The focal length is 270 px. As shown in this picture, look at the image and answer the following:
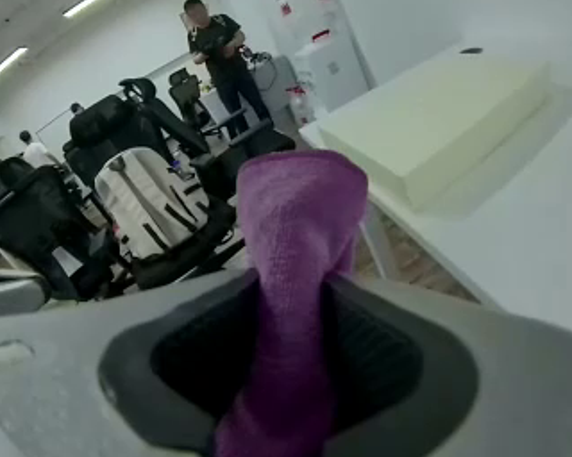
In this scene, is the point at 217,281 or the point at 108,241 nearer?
the point at 217,281

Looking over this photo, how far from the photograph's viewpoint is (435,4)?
593mm

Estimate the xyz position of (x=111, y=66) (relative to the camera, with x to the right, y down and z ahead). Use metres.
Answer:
(-3.075, -2.575, 3.535)

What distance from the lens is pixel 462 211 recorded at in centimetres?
27.8

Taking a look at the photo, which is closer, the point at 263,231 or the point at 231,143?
the point at 263,231

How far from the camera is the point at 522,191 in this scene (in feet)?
0.812

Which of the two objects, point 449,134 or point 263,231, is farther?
point 449,134

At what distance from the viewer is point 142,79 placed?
116.1 cm

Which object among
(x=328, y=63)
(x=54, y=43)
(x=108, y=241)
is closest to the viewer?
(x=108, y=241)

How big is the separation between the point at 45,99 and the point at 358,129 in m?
5.739

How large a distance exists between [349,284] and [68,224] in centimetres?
160.7

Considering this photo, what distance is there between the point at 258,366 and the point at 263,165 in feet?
0.280

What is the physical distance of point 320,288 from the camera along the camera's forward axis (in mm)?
106

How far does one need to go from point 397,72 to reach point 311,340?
1286 millimetres

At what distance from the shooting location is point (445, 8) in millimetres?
569

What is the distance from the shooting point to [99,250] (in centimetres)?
102.6

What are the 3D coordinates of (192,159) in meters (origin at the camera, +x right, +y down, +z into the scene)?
(-0.452, -0.312, 1.214)

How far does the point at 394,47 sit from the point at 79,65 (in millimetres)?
5144

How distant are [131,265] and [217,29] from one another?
204.8 centimetres

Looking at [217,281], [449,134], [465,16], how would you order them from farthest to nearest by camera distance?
[465,16] → [449,134] → [217,281]

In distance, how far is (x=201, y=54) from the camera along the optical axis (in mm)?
1952

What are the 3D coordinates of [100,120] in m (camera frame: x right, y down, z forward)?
(-0.972, -0.500, 1.147)

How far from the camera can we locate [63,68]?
10.821 ft
